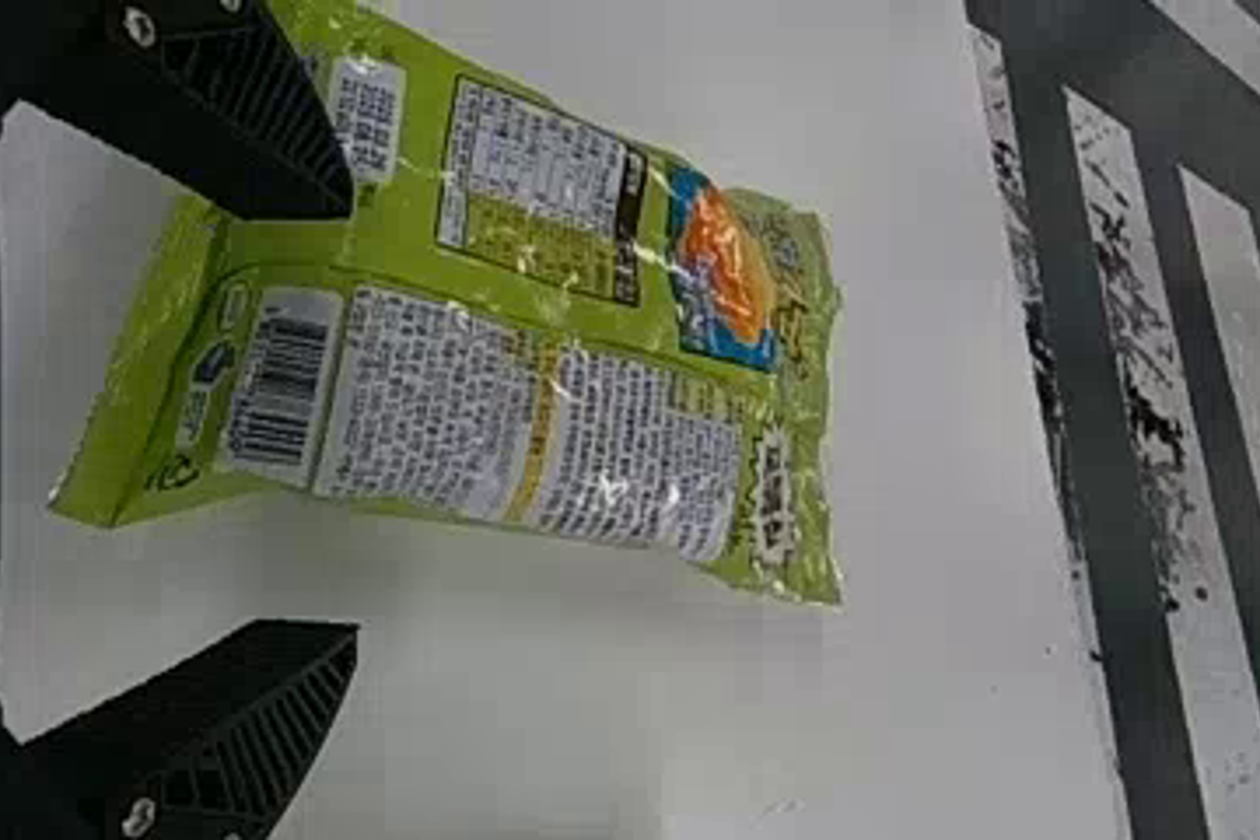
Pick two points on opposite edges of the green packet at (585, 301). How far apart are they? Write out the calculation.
Physical span ≈ 22.6 cm
Endpoints: (157, 255), (829, 328)
Span in the image = √((829 - 157)² + (328 - 255)²) = 676 px
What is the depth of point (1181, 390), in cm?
228.9
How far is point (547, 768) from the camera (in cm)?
23.8
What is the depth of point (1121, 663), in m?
1.749
